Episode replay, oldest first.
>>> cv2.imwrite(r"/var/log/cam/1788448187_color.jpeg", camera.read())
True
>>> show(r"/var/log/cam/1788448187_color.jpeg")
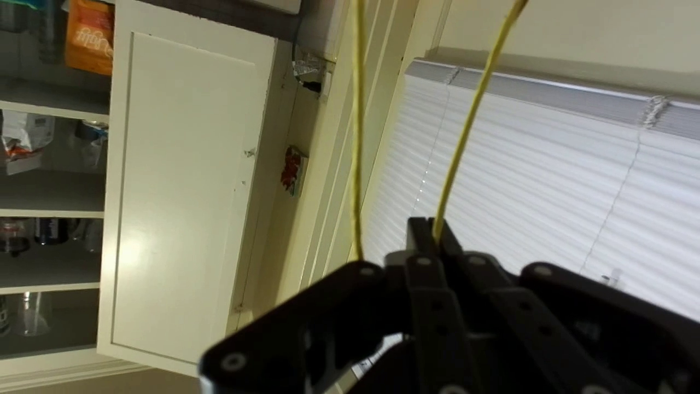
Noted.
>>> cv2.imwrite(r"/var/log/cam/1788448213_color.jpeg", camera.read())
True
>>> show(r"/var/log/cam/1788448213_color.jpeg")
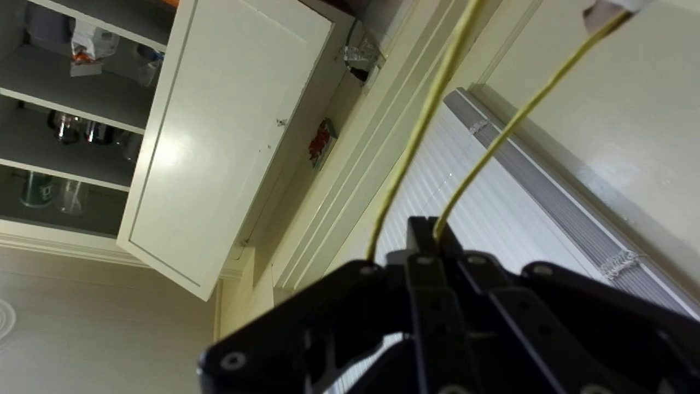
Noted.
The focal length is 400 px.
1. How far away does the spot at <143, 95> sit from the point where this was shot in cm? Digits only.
142
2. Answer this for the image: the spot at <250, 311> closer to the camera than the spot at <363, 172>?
No
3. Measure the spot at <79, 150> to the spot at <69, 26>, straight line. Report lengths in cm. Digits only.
44
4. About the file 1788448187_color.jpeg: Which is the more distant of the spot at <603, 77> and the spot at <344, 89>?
spot at <344, 89>
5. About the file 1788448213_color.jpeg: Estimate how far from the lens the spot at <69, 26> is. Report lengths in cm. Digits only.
114
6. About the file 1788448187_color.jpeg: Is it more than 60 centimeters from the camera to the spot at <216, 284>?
Yes
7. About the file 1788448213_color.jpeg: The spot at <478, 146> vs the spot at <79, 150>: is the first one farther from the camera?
No
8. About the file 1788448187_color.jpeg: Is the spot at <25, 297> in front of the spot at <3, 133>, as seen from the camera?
No
